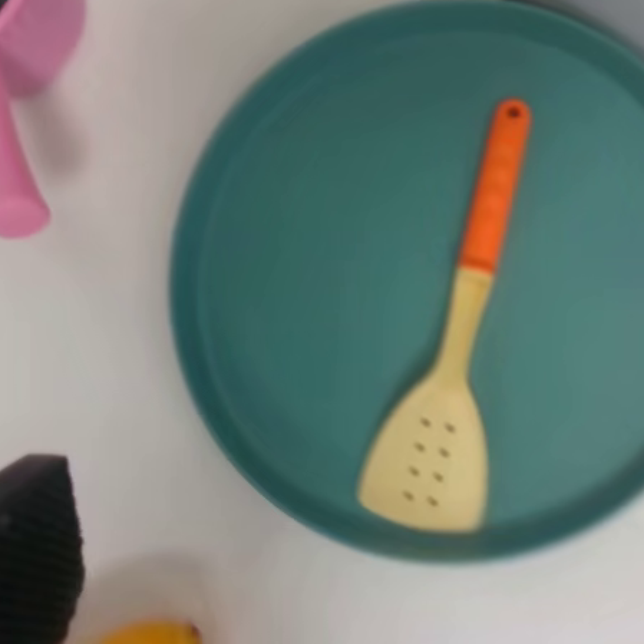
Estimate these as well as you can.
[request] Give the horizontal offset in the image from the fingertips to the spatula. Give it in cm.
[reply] 1.2 to the right
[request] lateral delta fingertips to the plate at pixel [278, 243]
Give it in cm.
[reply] 6.1 to the left
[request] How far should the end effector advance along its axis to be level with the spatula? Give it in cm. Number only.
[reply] 21.0
